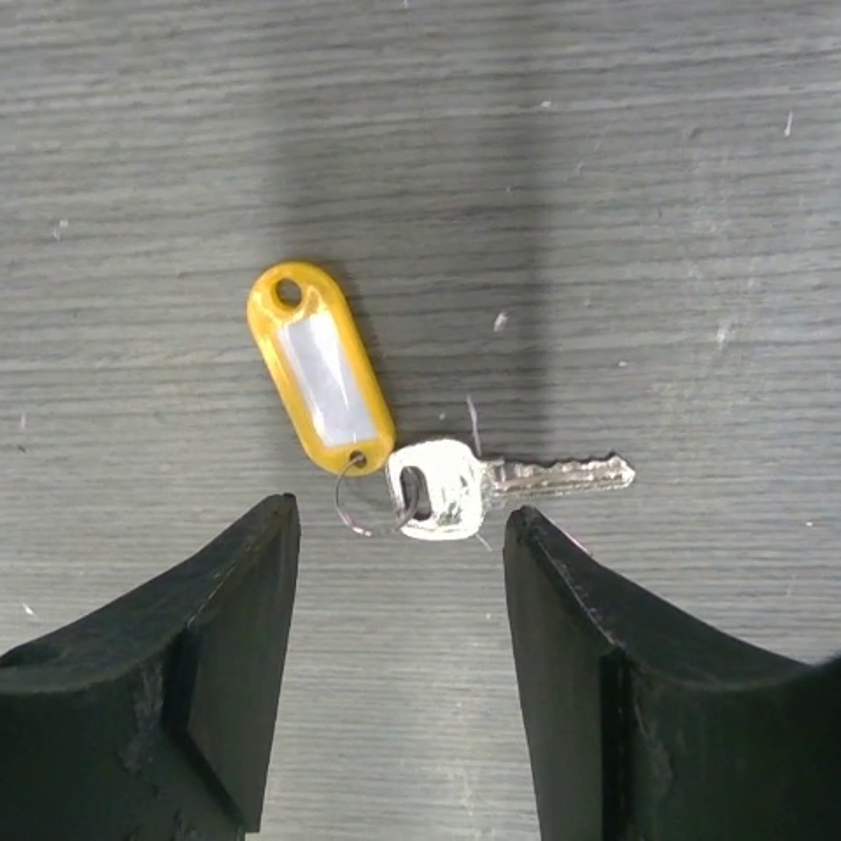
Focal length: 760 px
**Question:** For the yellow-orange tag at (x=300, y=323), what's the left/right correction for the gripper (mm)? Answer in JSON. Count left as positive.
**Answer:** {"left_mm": 20}

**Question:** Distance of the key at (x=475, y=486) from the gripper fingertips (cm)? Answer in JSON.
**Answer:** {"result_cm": 2.7}

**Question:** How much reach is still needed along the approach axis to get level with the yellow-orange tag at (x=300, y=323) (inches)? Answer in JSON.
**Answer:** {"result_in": 1.4}

